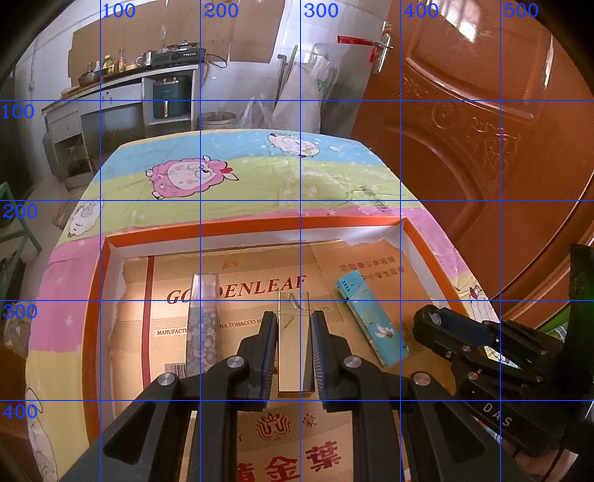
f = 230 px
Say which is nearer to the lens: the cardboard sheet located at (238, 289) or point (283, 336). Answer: Point (283, 336)
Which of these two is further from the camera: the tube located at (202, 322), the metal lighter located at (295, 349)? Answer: The tube
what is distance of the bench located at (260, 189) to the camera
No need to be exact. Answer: About 265mm
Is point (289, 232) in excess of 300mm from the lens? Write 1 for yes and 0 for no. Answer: 0
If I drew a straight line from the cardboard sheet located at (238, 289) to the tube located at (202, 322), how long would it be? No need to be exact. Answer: About 48mm
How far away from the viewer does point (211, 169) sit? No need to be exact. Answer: About 281mm
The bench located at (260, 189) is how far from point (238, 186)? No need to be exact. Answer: About 28mm
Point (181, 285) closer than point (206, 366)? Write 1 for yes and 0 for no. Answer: 0
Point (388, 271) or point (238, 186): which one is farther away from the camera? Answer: Point (238, 186)
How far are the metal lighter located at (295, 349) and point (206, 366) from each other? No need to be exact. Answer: About 54mm
